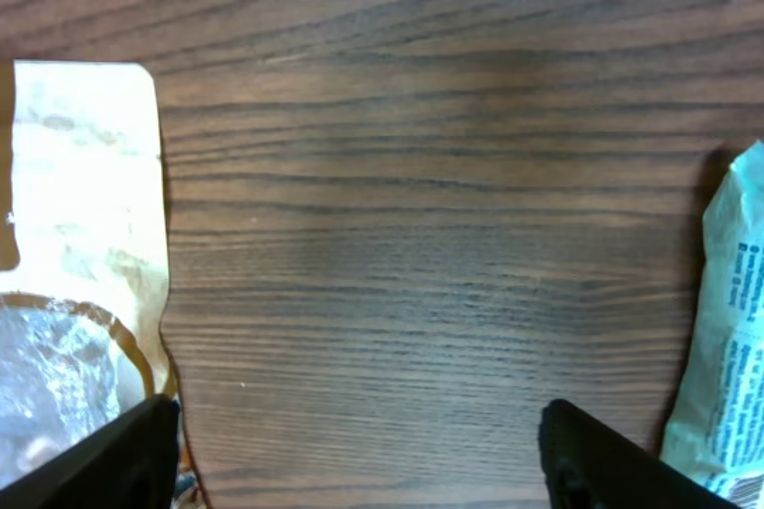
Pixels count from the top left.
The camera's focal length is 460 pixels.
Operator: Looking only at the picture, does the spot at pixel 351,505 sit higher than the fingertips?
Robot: no
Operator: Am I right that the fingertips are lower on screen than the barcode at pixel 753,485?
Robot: no
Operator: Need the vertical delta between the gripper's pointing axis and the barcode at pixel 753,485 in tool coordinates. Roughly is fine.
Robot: down 6 cm
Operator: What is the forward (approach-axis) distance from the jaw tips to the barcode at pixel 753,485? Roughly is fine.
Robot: around 3 cm
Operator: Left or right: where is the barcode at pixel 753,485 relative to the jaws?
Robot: right
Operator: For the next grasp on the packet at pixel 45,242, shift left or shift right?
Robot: left
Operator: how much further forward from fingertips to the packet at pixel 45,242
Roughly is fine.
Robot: around 9 cm
